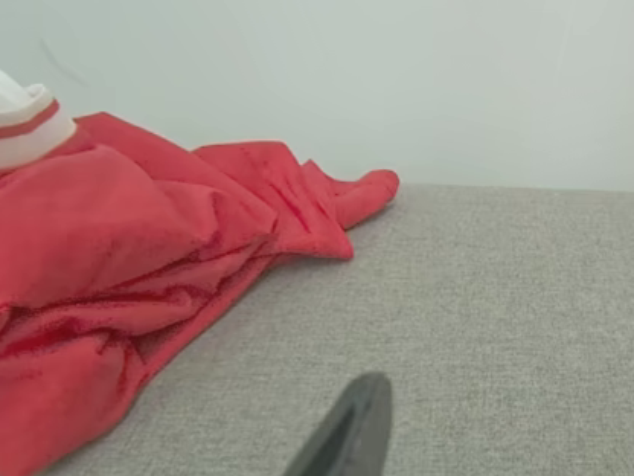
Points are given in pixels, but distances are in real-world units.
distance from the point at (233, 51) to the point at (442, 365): 39 cm.
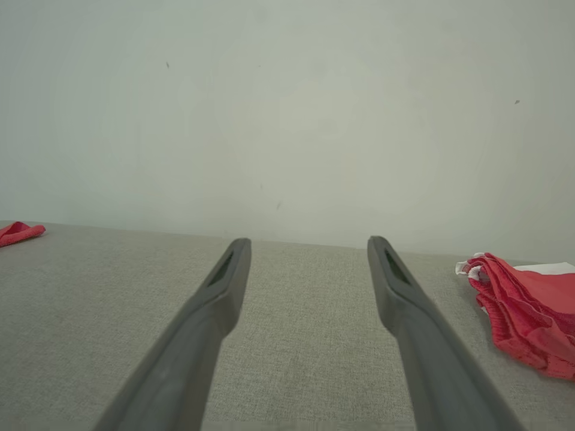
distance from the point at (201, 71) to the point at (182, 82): 4 cm.
